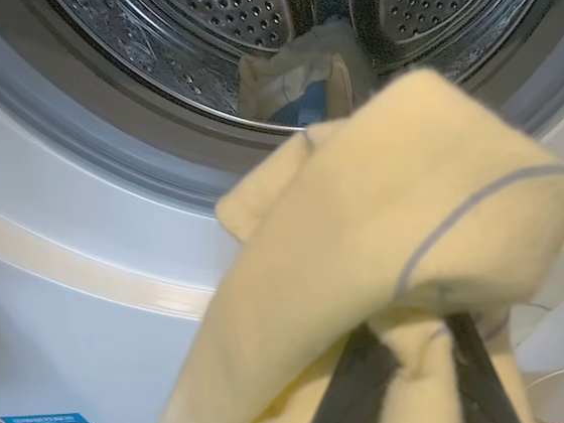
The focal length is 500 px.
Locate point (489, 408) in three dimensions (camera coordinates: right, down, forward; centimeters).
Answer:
(2.9, 2.8, 6.4)

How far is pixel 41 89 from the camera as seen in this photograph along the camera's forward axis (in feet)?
0.89

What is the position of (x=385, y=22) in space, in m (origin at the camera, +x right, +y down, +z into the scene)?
(0.117, -0.219, 0.570)

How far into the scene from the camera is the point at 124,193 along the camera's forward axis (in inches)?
12.23

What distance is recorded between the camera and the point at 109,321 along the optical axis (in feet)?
1.17

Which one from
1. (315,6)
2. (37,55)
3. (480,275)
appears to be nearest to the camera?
(480,275)

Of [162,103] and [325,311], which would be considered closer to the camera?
[325,311]

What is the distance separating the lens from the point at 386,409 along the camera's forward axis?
70 mm

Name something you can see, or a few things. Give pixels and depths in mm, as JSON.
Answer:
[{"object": "washing machine", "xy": [77, 285], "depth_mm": 338}]

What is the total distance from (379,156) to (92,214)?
0.28 metres

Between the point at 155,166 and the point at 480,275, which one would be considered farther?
the point at 155,166

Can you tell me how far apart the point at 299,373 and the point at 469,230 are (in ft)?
0.13

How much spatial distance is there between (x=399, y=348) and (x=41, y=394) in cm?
41.5

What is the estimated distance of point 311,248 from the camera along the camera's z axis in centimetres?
8.1

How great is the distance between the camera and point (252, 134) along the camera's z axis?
35.3cm

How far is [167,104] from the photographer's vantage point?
1.138 ft

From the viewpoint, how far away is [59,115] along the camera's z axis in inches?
11.04

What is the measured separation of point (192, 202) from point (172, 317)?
86mm
